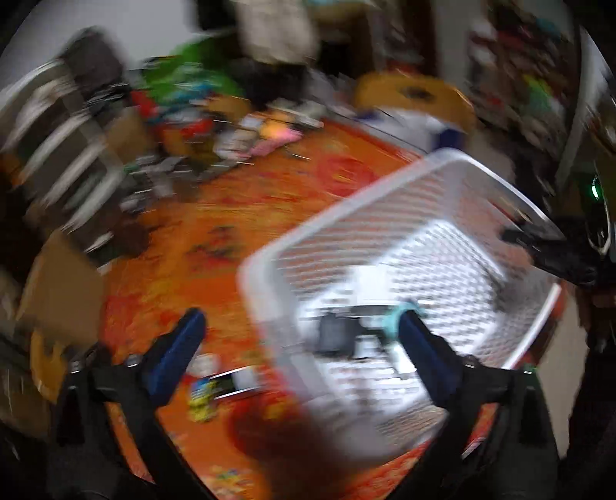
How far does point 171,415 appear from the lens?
24.2 cm

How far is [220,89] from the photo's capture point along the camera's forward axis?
2.861ft

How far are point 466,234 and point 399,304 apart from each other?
0.555 feet

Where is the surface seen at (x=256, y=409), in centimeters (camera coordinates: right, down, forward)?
(-5.6, 20.8, 23.8)

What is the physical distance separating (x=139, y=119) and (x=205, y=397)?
3.283 feet

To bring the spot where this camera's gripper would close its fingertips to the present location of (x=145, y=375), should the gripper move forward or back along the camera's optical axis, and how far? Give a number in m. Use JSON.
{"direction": "back", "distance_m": 0.068}

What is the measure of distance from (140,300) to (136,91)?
0.99 m

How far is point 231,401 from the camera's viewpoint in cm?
24.9

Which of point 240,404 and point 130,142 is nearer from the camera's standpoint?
point 240,404

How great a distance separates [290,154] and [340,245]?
38.7 centimetres

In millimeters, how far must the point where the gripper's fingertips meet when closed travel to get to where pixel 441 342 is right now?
78

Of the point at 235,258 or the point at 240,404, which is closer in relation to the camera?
the point at 240,404

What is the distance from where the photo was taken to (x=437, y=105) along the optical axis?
0.55 meters

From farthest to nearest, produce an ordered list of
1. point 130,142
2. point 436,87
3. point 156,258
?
point 130,142 > point 436,87 > point 156,258

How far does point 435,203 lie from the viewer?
288 mm

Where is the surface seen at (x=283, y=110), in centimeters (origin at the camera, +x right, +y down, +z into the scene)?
(-5.4, -41.4, 65.5)

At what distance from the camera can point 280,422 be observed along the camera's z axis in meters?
0.22

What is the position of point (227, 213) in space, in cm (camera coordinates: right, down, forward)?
(-15.6, -6.2, 48.0)

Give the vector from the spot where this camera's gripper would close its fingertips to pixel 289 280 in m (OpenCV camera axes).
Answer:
(-0.012, 0.005, 0.117)

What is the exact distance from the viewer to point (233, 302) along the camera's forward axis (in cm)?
34.5

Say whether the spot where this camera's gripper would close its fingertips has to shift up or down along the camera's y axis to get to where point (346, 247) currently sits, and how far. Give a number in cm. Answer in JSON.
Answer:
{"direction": "up", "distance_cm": 3.0}

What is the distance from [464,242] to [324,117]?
565mm

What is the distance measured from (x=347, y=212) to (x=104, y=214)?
60.1 cm

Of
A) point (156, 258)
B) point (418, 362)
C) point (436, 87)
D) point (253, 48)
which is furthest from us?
point (253, 48)

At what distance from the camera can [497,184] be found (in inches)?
8.18

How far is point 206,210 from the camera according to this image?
19.94 inches

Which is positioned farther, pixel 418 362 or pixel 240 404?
pixel 240 404
